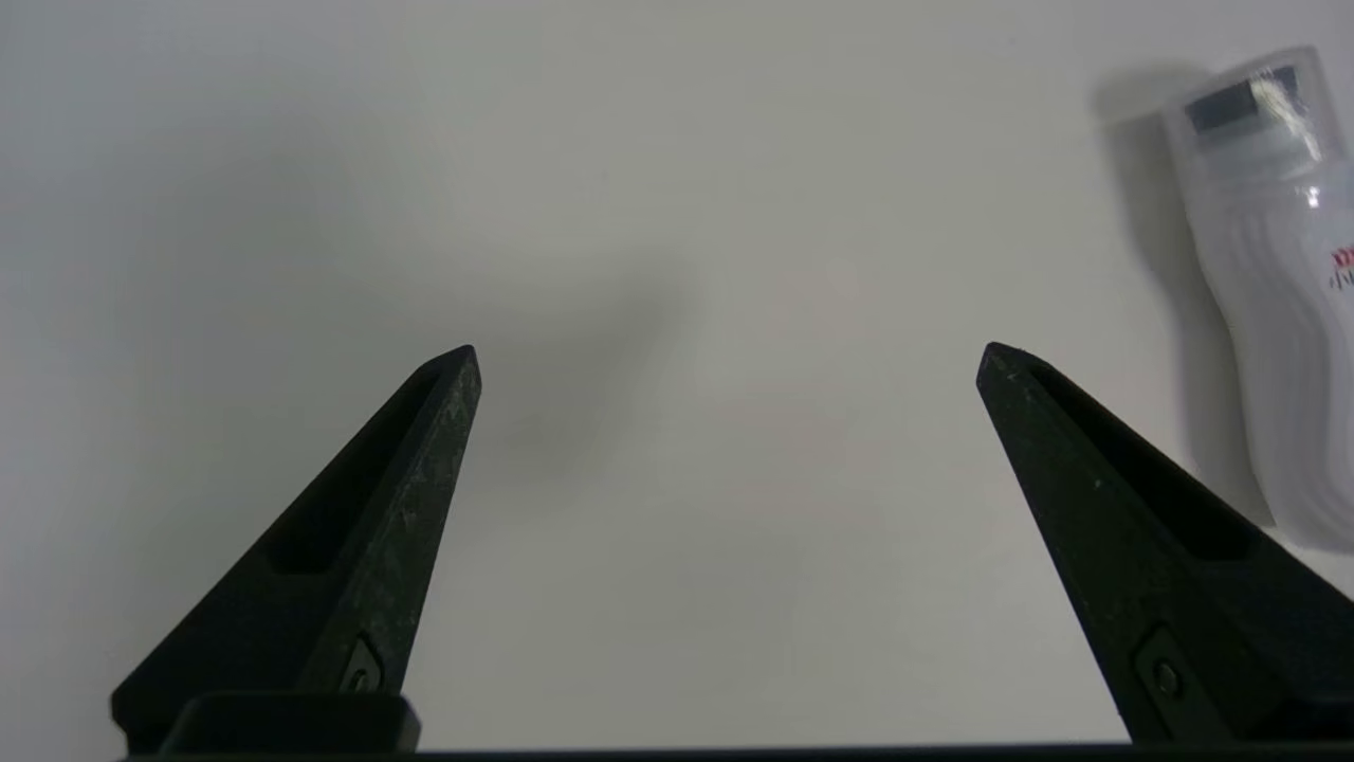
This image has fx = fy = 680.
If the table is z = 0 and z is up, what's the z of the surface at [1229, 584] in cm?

17.3 centimeters

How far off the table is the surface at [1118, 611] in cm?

15.9 centimeters

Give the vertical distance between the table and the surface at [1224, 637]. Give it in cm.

17.6 centimeters

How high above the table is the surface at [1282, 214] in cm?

3.8 centimeters

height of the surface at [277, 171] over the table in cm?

0.0 centimeters

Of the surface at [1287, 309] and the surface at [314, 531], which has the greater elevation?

The surface at [314, 531]

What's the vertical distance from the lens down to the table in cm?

24.8 centimeters

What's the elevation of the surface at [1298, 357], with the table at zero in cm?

3.5 centimeters

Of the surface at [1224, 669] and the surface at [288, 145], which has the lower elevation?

The surface at [288, 145]

